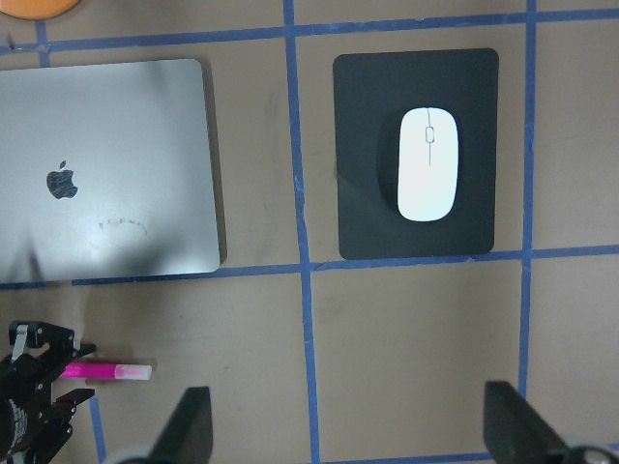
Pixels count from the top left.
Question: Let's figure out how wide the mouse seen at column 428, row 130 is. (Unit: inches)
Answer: around 2.3 inches

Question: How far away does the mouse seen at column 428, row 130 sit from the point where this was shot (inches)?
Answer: around 17.2 inches

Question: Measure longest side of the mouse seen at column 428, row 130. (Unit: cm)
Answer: around 11.2 centimeters

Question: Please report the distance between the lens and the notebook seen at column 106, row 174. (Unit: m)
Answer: around 0.457 meters

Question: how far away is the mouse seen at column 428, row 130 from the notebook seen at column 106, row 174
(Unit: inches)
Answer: around 12.8 inches

